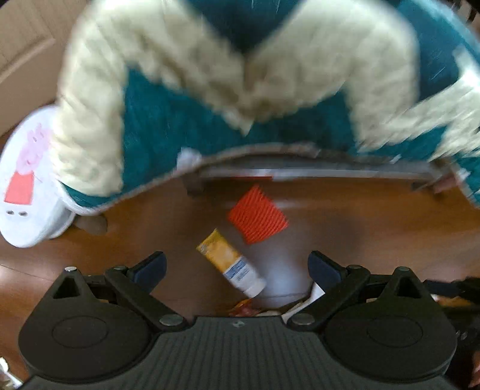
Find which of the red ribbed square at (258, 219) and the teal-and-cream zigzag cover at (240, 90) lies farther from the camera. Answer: the red ribbed square
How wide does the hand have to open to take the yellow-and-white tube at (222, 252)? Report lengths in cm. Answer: 4.9 centimetres
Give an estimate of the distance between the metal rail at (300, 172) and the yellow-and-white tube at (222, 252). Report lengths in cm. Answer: 19.2 centimetres
